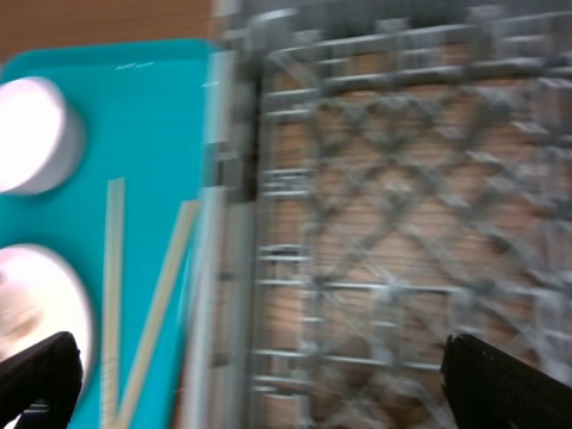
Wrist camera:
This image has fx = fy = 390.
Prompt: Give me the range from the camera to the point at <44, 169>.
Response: 13.8 inches.

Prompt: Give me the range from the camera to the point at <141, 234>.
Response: 13.9 inches.

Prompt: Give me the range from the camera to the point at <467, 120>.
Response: 11.8 inches.

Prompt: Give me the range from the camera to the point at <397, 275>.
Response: 11.5 inches.

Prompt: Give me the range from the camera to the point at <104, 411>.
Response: 12.7 inches.

